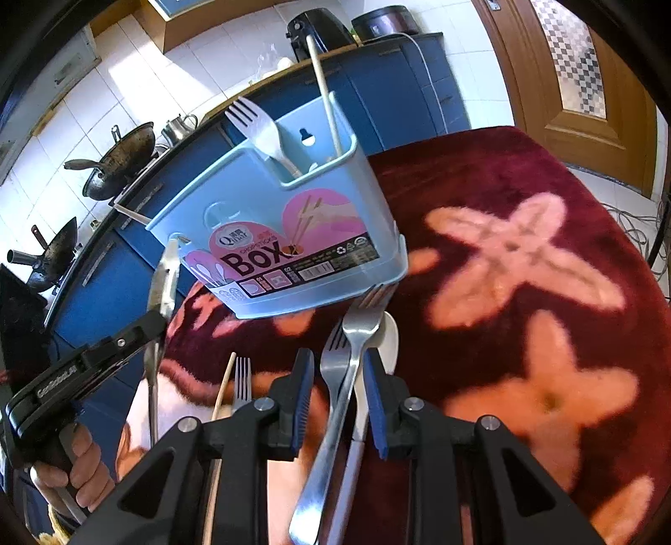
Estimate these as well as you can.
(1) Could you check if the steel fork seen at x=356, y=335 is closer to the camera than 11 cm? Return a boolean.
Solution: False
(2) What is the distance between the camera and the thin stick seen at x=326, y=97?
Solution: 14.1 cm from the camera.
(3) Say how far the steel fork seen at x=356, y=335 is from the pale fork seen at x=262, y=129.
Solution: I get 16.6 cm.
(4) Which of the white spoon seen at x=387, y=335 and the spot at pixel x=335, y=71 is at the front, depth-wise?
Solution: I'd say the white spoon seen at x=387, y=335.
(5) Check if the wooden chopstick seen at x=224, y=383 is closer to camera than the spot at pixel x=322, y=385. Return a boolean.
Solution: False
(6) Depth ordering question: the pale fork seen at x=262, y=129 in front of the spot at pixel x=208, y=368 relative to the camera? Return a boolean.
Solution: True
